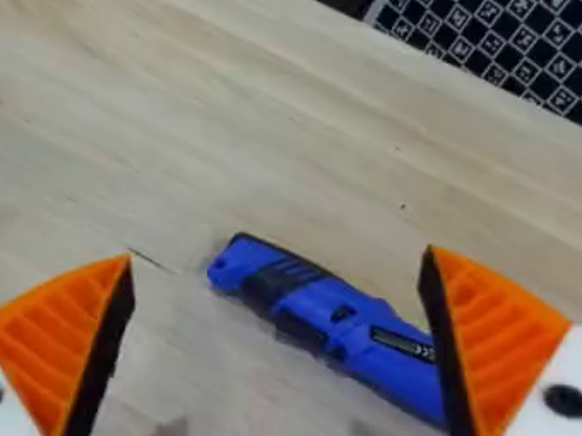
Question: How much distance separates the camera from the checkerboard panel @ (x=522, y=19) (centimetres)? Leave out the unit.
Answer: 145.2

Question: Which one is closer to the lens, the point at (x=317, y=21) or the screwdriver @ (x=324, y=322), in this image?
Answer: screwdriver @ (x=324, y=322)

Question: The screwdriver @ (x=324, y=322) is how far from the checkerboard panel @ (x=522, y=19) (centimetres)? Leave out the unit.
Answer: 127.9

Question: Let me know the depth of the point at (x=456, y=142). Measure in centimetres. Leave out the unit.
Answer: 54.4

